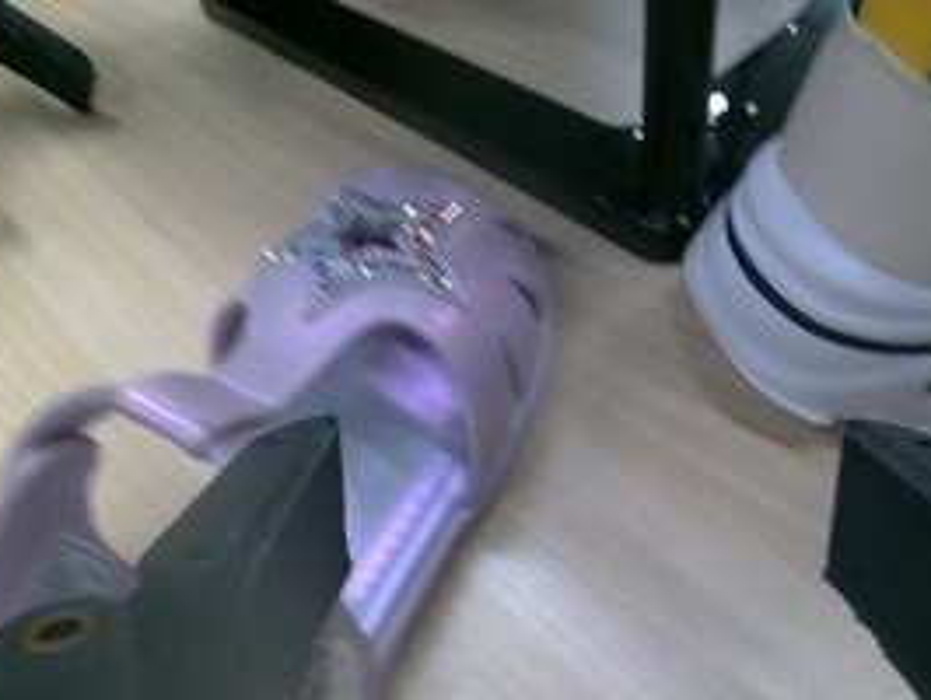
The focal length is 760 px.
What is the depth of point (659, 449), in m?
0.178
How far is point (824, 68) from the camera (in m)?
0.145
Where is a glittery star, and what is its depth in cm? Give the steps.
Pixel: (369, 243)
Edges: (275, 257), (438, 241)
Size in pixels = √((438 − 275)² + (257 − 241)²) = 164 px
True size ≈ 3.5 cm
Depth = focal length × true size / size in pixels = 760 × 3.5 / 164 = 16.2 cm
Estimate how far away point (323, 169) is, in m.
0.256
